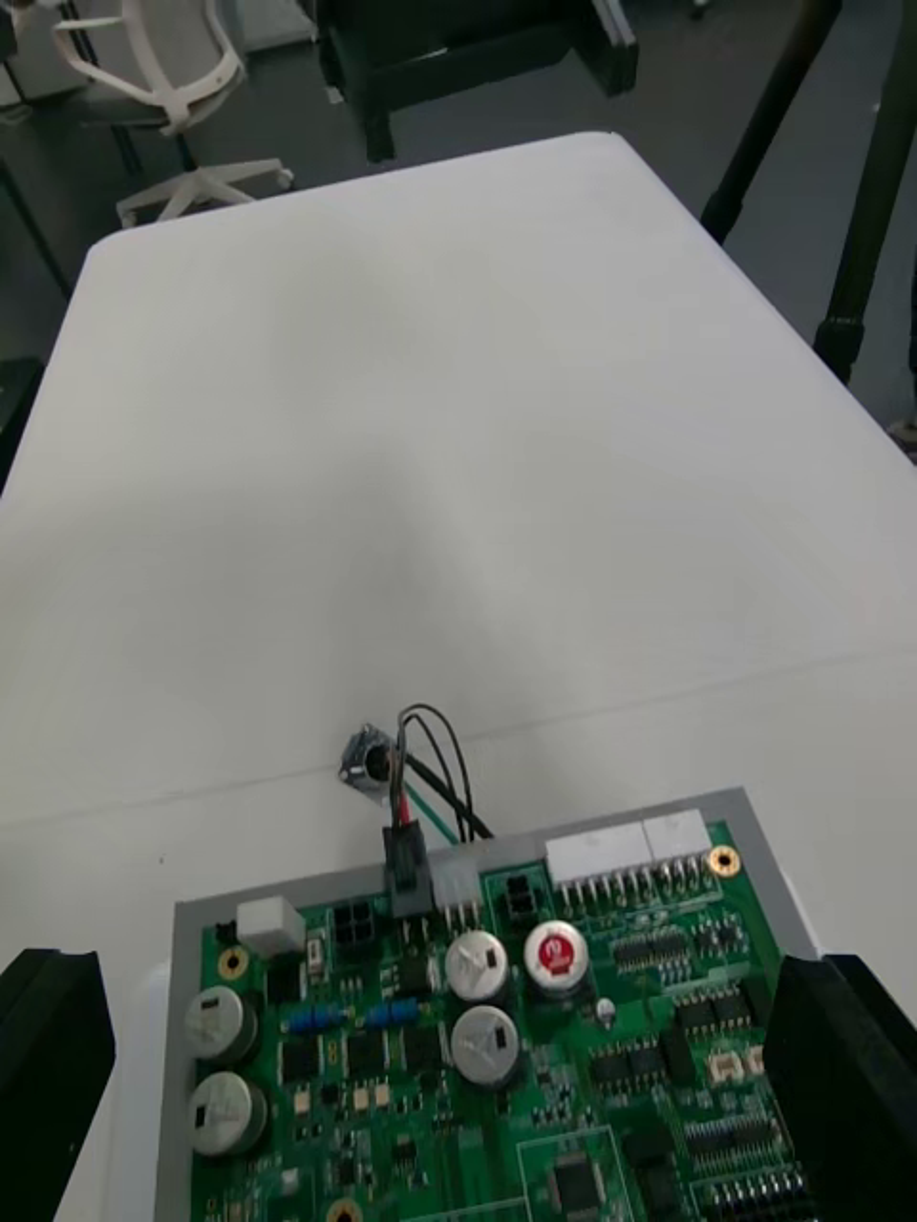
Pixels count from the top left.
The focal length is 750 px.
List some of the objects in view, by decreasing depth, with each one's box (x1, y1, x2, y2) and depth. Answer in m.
white office chair: [53, 0, 294, 227], 2.505 m
black tripod: [701, 0, 917, 384], 0.866 m
green circuit board: [191, 855, 816, 1222], 0.198 m

